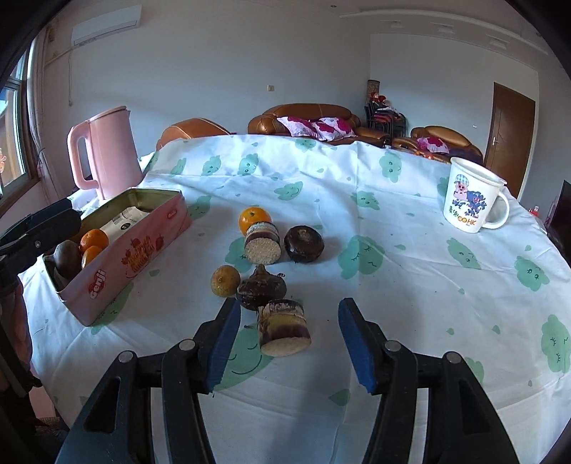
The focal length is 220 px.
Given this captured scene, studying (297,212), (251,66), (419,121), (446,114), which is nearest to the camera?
(297,212)

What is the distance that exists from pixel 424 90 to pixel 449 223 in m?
4.354

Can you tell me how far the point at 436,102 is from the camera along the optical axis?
262.9cm

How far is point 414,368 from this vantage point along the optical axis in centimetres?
5.7

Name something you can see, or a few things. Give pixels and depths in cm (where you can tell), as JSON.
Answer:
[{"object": "white cartoon mug", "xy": [470, 196], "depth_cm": 22.7}, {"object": "pink tin tray", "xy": [142, 250], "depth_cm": 20.3}, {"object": "white cloth", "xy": [392, 271], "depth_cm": 19.6}, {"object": "dark purple fruit", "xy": [67, 257]}, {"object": "pink kettle", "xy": [105, 157]}, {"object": "yellowish fruit", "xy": [224, 280], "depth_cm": 17.1}]

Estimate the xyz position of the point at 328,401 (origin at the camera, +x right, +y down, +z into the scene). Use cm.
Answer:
(2.4, 9.5, 10.8)

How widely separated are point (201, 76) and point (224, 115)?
61.0 centimetres

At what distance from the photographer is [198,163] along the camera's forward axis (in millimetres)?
453

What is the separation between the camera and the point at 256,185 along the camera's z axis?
0.370m

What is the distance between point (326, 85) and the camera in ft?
9.516

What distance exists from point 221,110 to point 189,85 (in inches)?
21.28

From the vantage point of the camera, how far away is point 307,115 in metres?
2.650

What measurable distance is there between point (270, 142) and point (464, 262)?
415 millimetres

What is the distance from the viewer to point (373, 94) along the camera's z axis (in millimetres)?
3278

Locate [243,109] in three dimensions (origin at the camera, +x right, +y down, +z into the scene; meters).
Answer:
(-0.571, -1.755, 2.373)

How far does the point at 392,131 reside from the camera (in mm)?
3227

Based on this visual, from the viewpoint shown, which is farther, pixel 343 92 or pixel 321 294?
pixel 343 92

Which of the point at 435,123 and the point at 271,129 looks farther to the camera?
the point at 435,123
